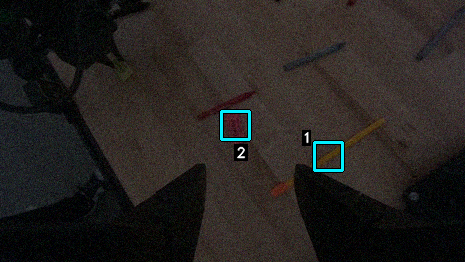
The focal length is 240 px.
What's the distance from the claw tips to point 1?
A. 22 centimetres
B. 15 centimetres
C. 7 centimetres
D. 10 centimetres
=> A
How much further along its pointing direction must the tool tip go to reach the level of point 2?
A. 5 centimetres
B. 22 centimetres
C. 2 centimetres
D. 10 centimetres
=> B
